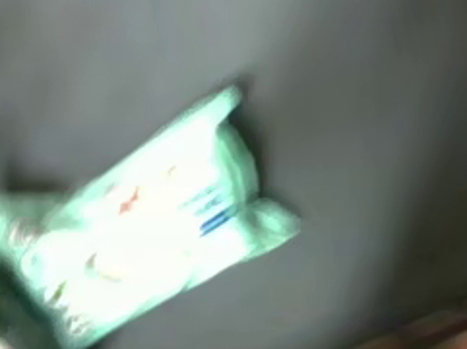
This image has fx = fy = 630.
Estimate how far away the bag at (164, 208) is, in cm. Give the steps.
True size: about 11.3 cm
Endpoints: (14, 275), (255, 168)
Size in the image = sqrt((255 - 14)^2 + (275 - 168)^2) = 264 px
Depth = focal length * true size / size in the image = 630 * 11.3 / 264 = 27.0 cm
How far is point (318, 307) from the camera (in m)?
0.300
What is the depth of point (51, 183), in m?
0.276
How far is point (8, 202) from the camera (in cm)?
27.3
